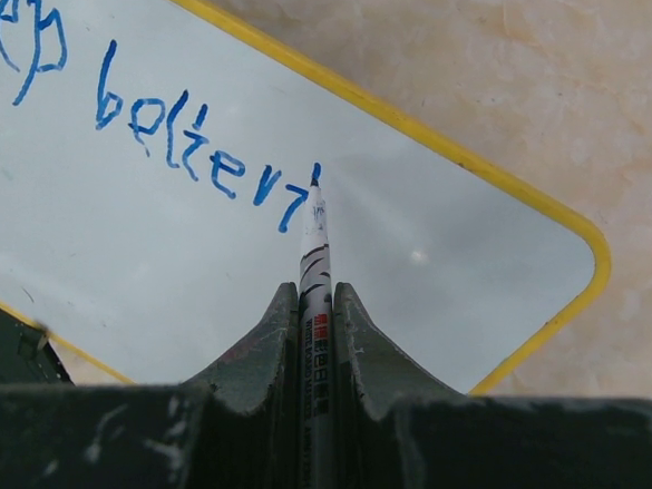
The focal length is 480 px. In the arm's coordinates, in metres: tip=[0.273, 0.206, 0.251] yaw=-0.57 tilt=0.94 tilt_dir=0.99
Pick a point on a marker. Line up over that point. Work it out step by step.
Marker: at (315, 326)
Going straight down, the gripper lands at: (324, 273)
Error right in the image ≈ -0.001 m
Error up in the image ≈ -0.004 m
Image right, in the arm's axes = (cos(yaw), sin(yaw)) = (cos(-0.57), sin(-0.57)) = (0.842, -0.540)
Image up, in the arm's axes = (-sin(yaw), cos(yaw)) = (0.540, 0.842)
Move = error right × image right + error up × image up = -0.001 × (0.842, -0.540) + (-0.004) × (0.540, 0.842) = (-0.003, -0.003) m
New position = tip + move = (0.273, 0.206) + (-0.003, -0.003) = (0.270, 0.203) m
Length of the move = √((-0.003)² + (-0.003)²) = 0.004 m
Lined up to begin with (within 0.02 m)? 0.004 < 0.02, so yes
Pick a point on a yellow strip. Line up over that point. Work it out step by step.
Yellow strip: at (589, 295)
Going straight down, the gripper lands at: (324, 273)
Error right in the image ≈ 0.116 m
Error up in the image ≈ -0.004 m
Image right, in the arm's axes = (cos(yaw), sin(yaw)) = (cos(-0.57), sin(-0.57)) = (0.842, -0.540)
Image up, in the arm's axes = (-sin(yaw), cos(yaw)) = (0.540, 0.842)
Move = error right × image right + error up × image up = 0.116 × (0.842, -0.540) + (-0.004) × (0.540, 0.842) = (0.096, -0.066) m
New position = tip + move = (0.273, 0.206) + (0.096, -0.066) = (0.369, 0.140) m
Length of the move = √(0.096² + (-0.066)²) = 0.116 m
Lined up to begin with (within 0.02 m)? 0.116 ≥ 0.02, so no
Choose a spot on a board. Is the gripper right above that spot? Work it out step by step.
Board: at (126, 124)
Going straight down, the gripper lands at: (324, 273)
Error right in the image ≈ -0.095 m
Error up in the image ≈ 0.076 m
Image right, in the arm's axes = (cos(yaw), sin(yaw)) = (cos(-0.57), sin(-0.57)) = (0.842, -0.540)
Image up, in the arm's axes = (-sin(yaw), cos(yaw)) = (0.540, 0.842)
Move = error right × image right + error up × image up = -0.095 × (0.842, -0.540) + 0.076 × (0.540, 0.842) = (-0.039, 0.115) m
New position = tip + move = (0.273, 0.206) + (-0.039, 0.115) = (0.234, 0.321) m
Length of the move = √((-0.039)² + 0.115²) = 0.121 m
Lined up (within 0.02 m)? 0.121 ≥ 0.02, so no
